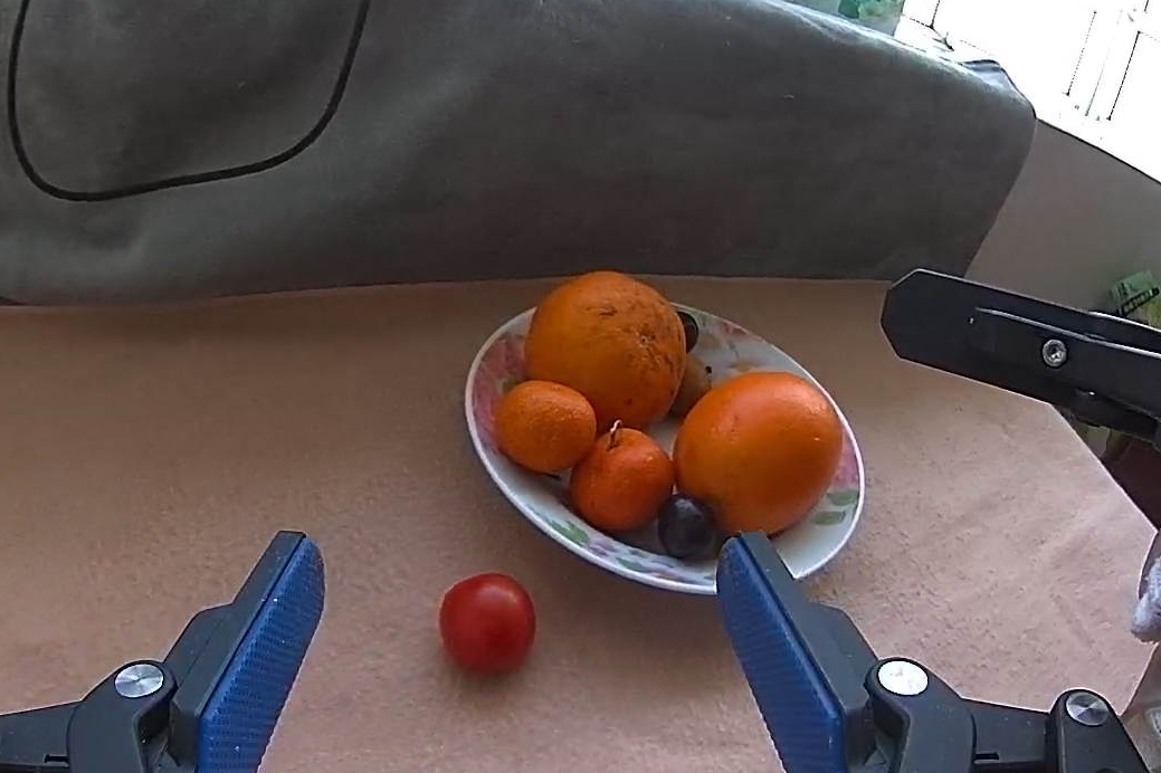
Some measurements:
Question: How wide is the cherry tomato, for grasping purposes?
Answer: 3.1 cm.

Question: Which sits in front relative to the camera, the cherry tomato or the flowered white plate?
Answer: The cherry tomato.

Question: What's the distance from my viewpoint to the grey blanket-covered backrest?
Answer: 30.7 cm.

